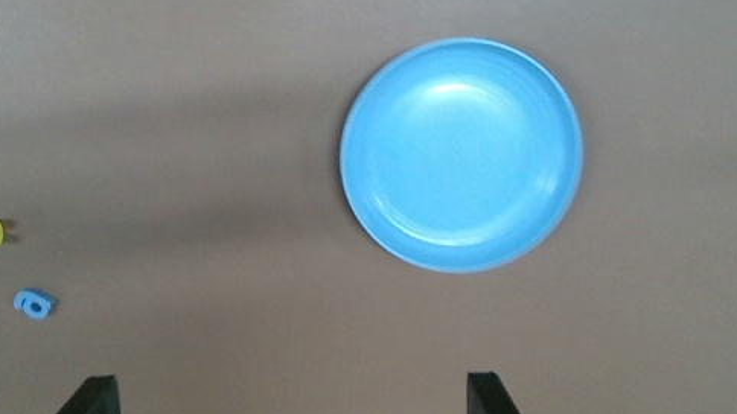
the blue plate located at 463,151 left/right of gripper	right
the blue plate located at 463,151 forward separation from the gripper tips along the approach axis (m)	0.35
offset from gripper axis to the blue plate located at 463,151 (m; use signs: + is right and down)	(0.13, -0.03)
